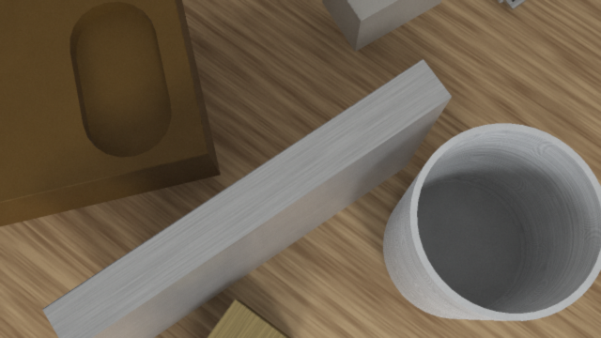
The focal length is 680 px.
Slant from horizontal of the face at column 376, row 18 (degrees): 90
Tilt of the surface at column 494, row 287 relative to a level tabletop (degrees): 0
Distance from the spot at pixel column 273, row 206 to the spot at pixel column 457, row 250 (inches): 6.6
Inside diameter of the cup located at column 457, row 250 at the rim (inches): 3.2
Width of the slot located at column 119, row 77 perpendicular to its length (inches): 2.0
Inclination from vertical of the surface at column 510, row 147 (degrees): 1
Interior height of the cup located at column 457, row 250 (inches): 4.5
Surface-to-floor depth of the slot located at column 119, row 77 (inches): 0.5
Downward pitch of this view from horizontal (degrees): 77
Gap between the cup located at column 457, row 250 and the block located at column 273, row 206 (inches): 0.5
